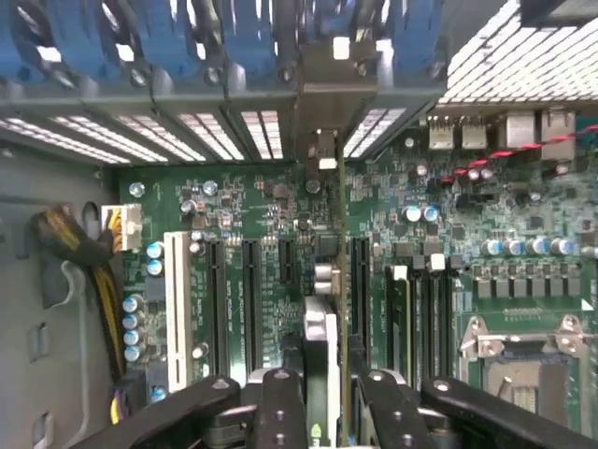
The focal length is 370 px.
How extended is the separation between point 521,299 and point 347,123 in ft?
0.530

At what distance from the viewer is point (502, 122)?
7.40 inches

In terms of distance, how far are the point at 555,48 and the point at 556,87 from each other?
0.154 ft

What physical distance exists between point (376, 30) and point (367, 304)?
149 millimetres

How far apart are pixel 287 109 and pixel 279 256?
0.107 m

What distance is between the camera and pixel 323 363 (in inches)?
4.92

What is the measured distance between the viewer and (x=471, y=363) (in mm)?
211

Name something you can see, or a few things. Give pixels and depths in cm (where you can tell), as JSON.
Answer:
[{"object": "motherboard", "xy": [271, 210], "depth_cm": 21.1}, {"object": "gpu", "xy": [319, 332]}]

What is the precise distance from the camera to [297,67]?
0.101 m

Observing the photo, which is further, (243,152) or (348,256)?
(348,256)

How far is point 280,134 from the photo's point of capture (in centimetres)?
14.6

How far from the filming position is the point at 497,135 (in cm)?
19.3

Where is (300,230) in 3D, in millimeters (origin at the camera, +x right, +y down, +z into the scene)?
(1, 1, 211)

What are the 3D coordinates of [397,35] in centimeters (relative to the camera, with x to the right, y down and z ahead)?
(2.5, -4.8, 9.0)

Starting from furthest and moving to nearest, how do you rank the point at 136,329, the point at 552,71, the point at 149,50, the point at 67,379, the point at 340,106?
the point at 136,329 > the point at 67,379 > the point at 552,71 > the point at 340,106 > the point at 149,50

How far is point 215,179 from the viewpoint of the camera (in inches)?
8.30

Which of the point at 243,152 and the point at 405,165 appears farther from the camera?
the point at 405,165

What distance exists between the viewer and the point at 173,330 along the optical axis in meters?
0.199
